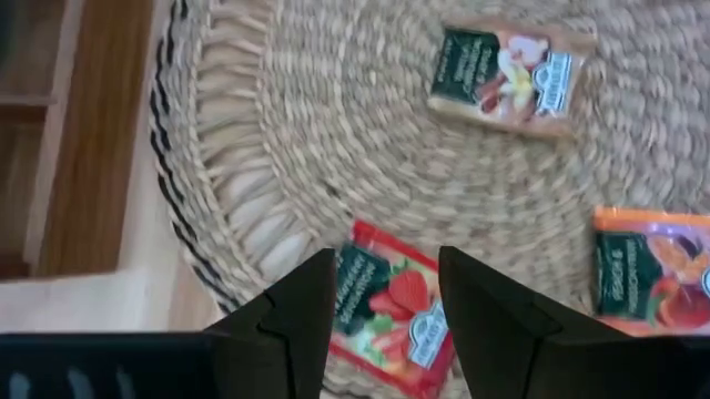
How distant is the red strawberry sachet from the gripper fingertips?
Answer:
8.8 centimetres
